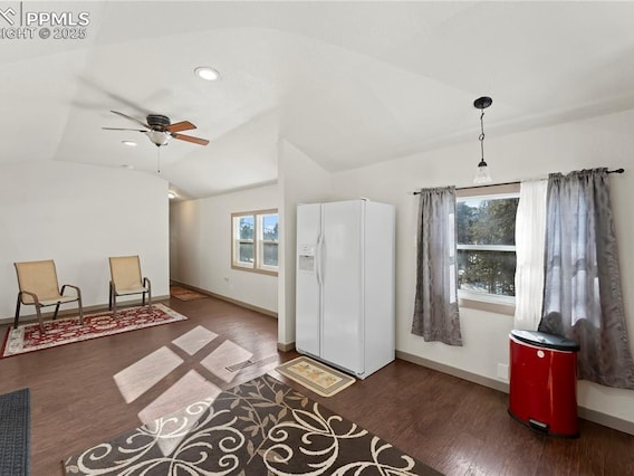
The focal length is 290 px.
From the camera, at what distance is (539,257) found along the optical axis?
2.46 metres

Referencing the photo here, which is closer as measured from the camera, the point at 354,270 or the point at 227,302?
the point at 354,270

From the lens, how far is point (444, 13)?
1.58m

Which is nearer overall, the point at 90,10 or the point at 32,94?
the point at 90,10

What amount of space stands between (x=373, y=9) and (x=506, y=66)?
1000mm

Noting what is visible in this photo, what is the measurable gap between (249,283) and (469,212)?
13.1 feet

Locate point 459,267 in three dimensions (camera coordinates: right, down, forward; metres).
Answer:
(1.47, 0.31, 3.03)

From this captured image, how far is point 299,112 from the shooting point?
2.88 metres

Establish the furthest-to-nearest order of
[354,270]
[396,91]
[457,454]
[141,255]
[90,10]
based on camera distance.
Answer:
[141,255] > [354,270] > [396,91] > [457,454] > [90,10]

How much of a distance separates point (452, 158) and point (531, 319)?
1621 mm

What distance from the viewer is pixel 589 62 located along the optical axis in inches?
71.0

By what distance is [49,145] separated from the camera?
3899 millimetres

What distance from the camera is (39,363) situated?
3.03 m

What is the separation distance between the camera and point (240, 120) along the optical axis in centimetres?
321

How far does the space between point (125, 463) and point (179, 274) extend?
659 cm

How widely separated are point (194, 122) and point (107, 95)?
843mm

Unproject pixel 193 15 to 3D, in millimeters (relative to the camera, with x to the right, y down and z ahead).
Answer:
(-722, -1298, 1636)

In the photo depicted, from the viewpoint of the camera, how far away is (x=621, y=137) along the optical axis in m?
2.16

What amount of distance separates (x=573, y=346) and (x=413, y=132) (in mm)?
2120

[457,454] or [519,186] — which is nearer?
[457,454]

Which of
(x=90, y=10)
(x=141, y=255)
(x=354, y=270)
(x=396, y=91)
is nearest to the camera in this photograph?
(x=90, y=10)

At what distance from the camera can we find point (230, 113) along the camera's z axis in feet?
9.96

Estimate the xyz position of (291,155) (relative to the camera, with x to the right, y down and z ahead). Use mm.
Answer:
(-318, -1012, 3508)
